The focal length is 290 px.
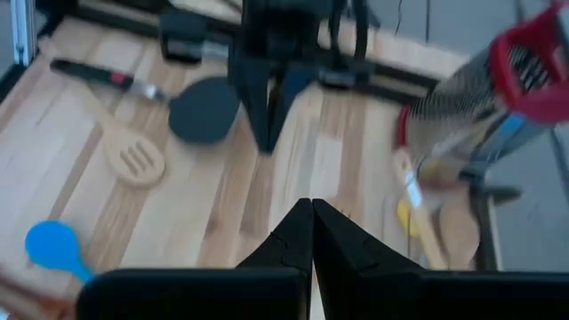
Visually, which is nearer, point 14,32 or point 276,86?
point 276,86

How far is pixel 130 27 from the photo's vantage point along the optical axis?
0.48 m

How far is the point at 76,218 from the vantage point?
0.36 metres

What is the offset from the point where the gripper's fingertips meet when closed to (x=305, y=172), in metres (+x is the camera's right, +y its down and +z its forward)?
(0.021, -0.002, 0.338)

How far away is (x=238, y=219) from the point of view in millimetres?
399

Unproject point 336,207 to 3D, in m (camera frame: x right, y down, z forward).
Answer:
(0.077, 0.069, 0.433)

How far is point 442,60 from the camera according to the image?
0.60 m

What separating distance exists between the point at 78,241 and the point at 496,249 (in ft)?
1.90

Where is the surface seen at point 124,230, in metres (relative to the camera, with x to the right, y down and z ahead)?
(-0.204, 0.088, 0.366)

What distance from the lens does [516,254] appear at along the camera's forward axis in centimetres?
46.2

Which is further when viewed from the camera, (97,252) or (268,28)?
(97,252)

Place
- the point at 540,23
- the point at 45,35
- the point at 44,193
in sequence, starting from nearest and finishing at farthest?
the point at 540,23, the point at 44,193, the point at 45,35

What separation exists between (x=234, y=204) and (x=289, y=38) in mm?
245

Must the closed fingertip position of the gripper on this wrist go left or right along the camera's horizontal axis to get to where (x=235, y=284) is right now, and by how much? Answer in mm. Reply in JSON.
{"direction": "left", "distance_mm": 16}

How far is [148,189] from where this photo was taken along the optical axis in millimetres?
392

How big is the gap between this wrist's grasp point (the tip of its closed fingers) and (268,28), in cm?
17.6

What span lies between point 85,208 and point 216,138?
0.19 metres

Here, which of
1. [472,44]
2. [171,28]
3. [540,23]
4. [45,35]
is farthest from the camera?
[472,44]

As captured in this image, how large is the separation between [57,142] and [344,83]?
1.280 feet

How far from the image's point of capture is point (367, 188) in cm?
45.5

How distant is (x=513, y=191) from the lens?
46.1cm

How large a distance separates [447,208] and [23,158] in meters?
0.61

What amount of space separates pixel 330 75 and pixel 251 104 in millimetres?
82

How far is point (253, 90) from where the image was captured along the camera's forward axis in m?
0.23

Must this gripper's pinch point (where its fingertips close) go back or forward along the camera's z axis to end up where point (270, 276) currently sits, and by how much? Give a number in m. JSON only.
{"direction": "back", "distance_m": 0.074}

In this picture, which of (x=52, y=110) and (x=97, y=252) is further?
(x=52, y=110)

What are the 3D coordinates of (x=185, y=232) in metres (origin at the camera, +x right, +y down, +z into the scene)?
(-0.131, 0.093, 0.378)
